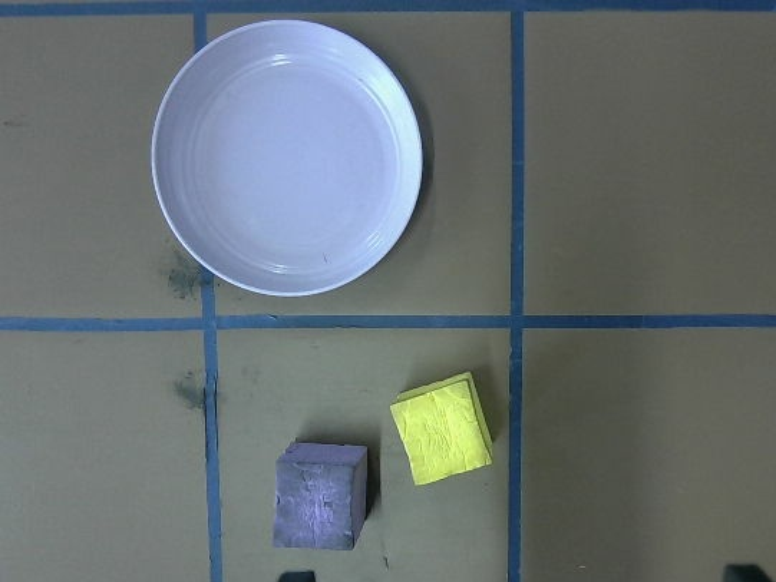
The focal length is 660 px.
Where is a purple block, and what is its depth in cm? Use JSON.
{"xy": [320, 502], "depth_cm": 47.2}
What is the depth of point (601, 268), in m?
0.51
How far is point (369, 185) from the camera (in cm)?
50.6
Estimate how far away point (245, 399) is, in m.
0.53
